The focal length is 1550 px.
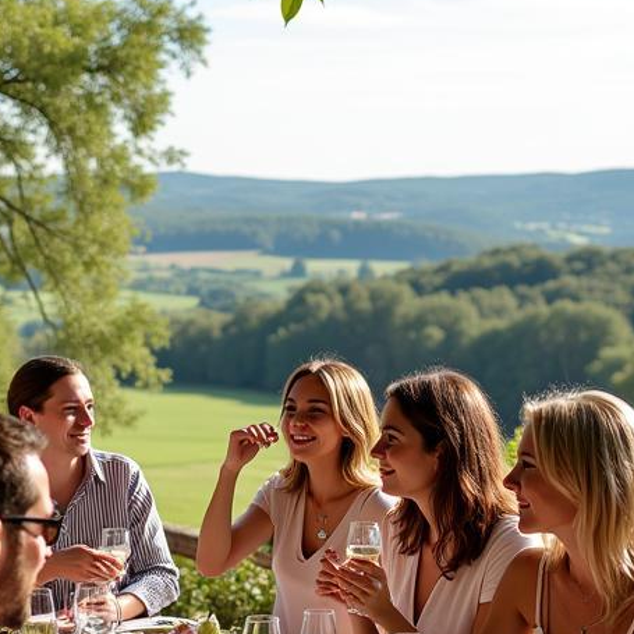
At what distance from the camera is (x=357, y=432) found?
4.71 m

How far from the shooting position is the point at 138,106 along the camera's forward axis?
15282 mm

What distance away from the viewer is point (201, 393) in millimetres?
18762

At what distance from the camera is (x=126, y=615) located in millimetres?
4499

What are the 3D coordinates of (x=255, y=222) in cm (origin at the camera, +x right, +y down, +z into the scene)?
(-116, -178, 2916)

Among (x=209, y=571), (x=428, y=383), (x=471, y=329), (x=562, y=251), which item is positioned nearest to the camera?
(x=428, y=383)

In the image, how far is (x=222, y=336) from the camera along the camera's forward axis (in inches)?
773

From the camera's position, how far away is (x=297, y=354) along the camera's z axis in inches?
756

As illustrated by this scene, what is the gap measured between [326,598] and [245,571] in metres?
2.96

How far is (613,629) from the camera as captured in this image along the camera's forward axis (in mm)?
3388

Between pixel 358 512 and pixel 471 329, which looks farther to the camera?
pixel 471 329

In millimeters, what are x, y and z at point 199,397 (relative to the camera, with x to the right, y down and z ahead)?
(-1483, 1023, 19540)

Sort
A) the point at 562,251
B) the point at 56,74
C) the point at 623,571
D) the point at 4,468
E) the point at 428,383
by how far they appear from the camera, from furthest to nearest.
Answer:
the point at 562,251 → the point at 56,74 → the point at 428,383 → the point at 623,571 → the point at 4,468

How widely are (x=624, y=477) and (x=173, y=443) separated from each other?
20.1m

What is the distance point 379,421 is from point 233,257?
22470 mm

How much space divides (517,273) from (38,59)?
30.3ft

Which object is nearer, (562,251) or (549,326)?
(549,326)

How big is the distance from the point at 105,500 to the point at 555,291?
16.9 meters

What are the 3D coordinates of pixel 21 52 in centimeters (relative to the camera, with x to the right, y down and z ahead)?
(-290, -260, 1514)

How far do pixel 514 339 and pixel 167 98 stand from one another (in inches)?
293

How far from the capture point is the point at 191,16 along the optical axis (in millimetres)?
15462

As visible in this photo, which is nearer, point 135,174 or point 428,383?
point 428,383

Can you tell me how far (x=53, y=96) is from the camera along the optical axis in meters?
15.3
